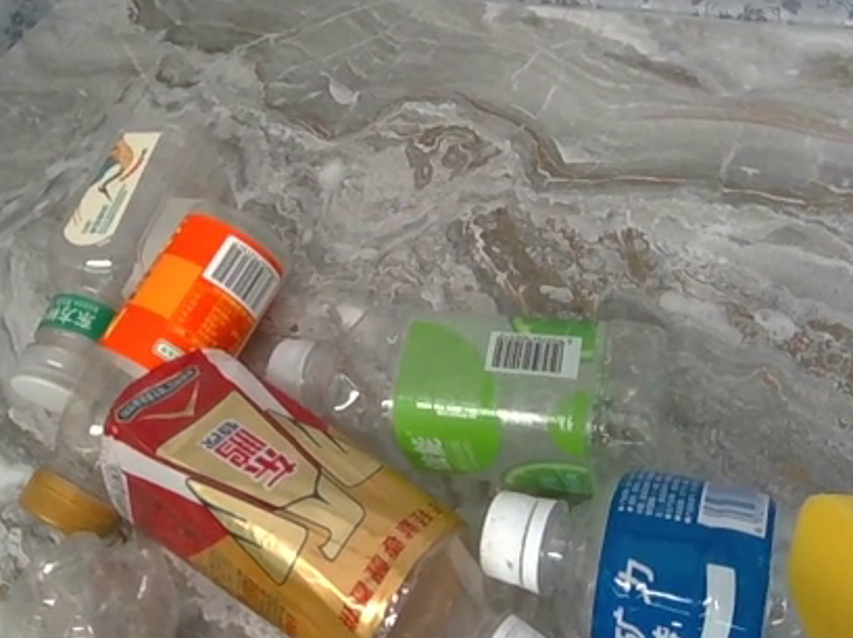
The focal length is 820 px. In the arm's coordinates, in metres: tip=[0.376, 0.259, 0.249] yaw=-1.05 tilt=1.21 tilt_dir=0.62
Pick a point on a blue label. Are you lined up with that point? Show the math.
Blue label: at (687, 545)
Spot straight below the gripper: below the image
Error right in the image ≈ 0.045 m
Error up in the image ≈ 0.057 m
Image right, in the arm's axes = (cos(yaw), sin(yaw)) = (cos(-1.05), sin(-1.05)) = (0.498, -0.867)
Image up, in the arm's axes = (-sin(yaw), cos(yaw)) = (0.867, 0.498)
Move = error right × image right + error up × image up = 0.045 × (0.498, -0.867) + 0.057 × (0.867, 0.498) = (0.072, -0.011) m
Target = tip + move = (0.376, 0.259) + (0.072, -0.011) = (0.448, 0.248) m
Length of the move = √(0.072² + (-0.011)²) = 0.073 m
Lined up (within 0.02 m)? 0.073 ≥ 0.02, so no
